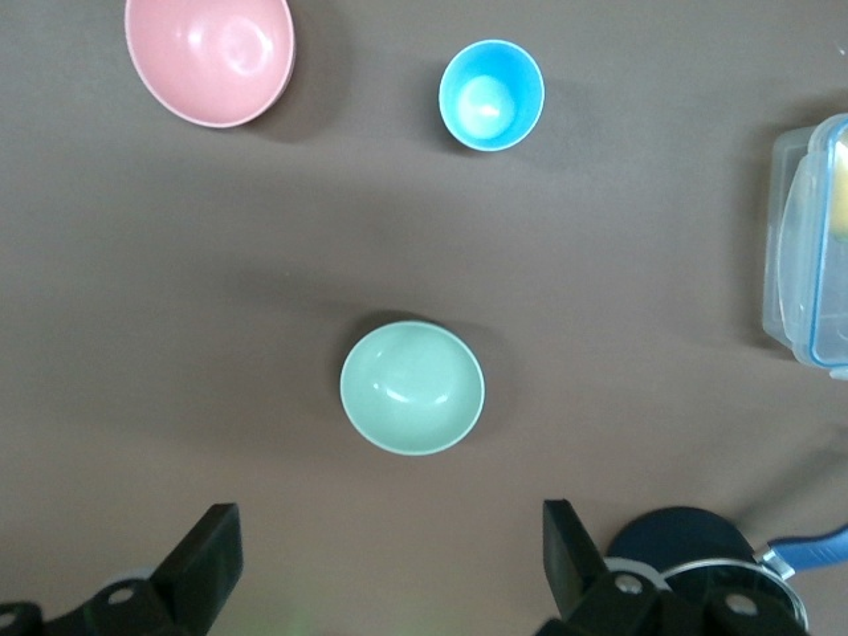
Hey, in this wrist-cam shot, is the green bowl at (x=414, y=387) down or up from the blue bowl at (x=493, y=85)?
down

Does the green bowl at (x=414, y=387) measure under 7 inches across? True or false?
True.

